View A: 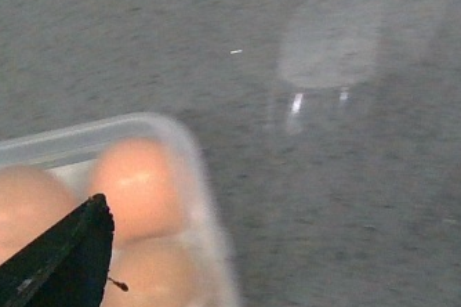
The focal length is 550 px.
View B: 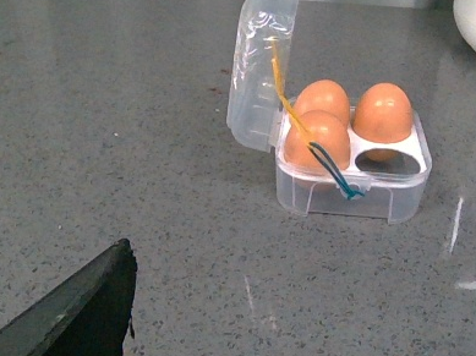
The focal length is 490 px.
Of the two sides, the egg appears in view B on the right.
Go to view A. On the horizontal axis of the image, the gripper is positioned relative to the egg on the right.
